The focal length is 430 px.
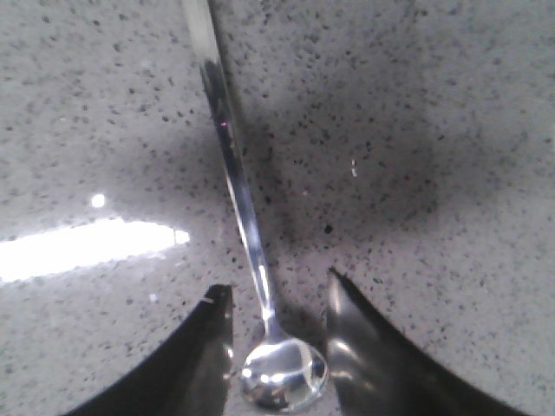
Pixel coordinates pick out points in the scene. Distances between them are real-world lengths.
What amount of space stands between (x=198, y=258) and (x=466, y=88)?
0.12m

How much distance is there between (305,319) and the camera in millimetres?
180

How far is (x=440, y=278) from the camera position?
7.21 inches

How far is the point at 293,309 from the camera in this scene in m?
0.18

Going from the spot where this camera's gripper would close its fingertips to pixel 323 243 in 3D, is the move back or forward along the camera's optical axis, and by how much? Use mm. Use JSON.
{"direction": "forward", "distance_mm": 58}

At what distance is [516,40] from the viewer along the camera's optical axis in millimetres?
165

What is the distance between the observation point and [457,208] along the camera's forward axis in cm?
17.7

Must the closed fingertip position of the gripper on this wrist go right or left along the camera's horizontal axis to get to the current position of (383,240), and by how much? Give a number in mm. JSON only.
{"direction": "right", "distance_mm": 42}

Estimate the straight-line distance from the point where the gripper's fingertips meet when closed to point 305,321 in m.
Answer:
0.07

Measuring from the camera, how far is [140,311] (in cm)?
17.2

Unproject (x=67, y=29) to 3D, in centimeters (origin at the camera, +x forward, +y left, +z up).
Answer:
(14.8, 7.1, 5.8)

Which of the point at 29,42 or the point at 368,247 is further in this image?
the point at 368,247

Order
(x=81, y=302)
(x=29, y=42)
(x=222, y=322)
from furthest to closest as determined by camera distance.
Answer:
(x=81, y=302) → (x=29, y=42) → (x=222, y=322)

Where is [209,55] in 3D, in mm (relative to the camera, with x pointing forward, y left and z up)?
(153, 23, 51)

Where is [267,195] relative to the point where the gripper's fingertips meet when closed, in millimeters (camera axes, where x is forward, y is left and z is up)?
(51, 6, 33)

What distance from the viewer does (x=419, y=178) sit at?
0.17 meters

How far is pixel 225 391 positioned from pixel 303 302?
0.268 feet

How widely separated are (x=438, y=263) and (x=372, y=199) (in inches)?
1.62

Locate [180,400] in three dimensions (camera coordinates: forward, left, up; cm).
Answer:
(6.5, 1.4, -3.1)

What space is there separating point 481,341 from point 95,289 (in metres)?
0.17

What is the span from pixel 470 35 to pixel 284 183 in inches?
3.53

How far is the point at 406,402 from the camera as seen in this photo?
6.3 centimetres

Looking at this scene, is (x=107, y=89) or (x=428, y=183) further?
(x=428, y=183)

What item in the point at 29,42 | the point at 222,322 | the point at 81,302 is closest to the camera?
the point at 222,322

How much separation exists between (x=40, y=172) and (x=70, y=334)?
0.07 meters

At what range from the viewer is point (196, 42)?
5.99 inches
